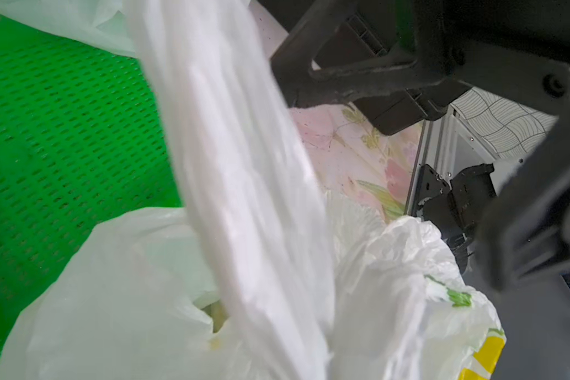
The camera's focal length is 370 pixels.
(1) Would the green basket at x=31, y=111 remain out ahead of the end effector after it moves 10 centimeters forward? (Y/N)
Solution: Y.
(2) Should the end effector go left or right so it's aligned with the green basket at x=31, y=111?
Solution: It's left for the green basket at x=31, y=111.
